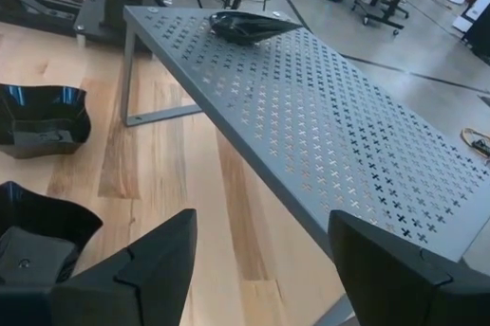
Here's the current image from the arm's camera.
Is the squarish wavy-rimmed plate at pixel (15, 233) still farther away than 70 mm along the line the tool tip is pointing?
1) No
2) Yes
Answer: 2
Is the squarish wavy-rimmed plate at pixel (15, 233) left or right of the gripper, and by how much?
1) right by 190 mm
2) left by 190 mm
Answer: 2
In the tool frame, what's the up/down move from the current aim to the squarish wavy-rimmed plate at pixel (15, 233)?
1) up by 80 mm
2) down by 80 mm
Answer: 2
